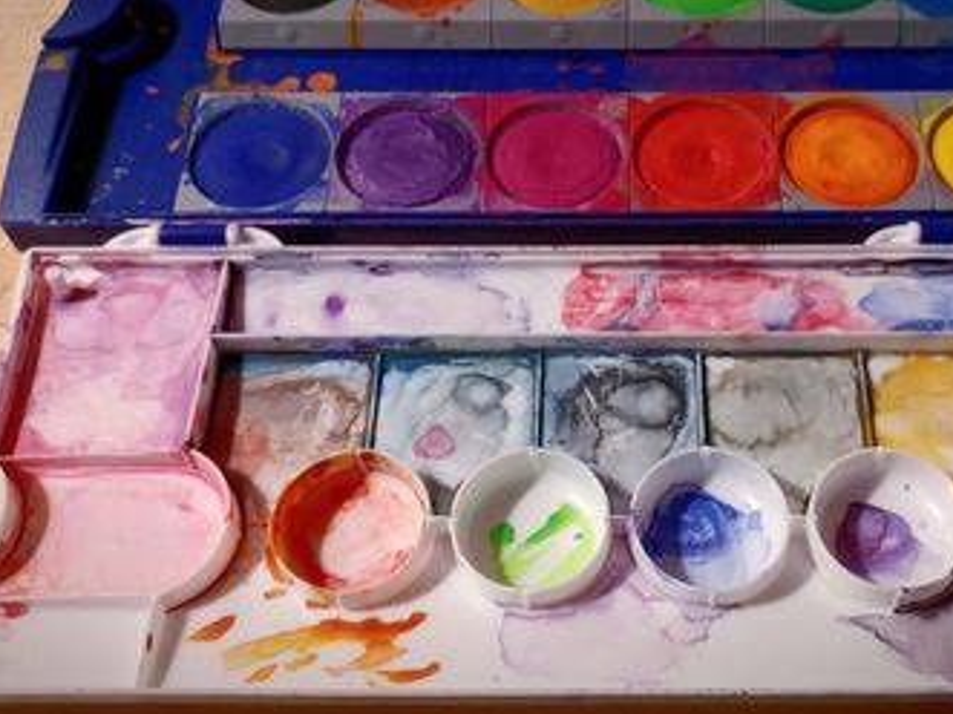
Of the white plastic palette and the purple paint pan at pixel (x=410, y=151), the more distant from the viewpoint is the purple paint pan.
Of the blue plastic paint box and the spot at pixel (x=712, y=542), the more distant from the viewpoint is the blue plastic paint box.
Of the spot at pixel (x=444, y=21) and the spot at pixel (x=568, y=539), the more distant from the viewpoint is the spot at pixel (x=444, y=21).
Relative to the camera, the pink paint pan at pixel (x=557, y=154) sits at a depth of 0.443 metres.
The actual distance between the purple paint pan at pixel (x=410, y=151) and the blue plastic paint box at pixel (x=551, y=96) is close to 0.035 metres.
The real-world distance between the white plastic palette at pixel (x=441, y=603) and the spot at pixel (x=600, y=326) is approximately 0.067 metres.
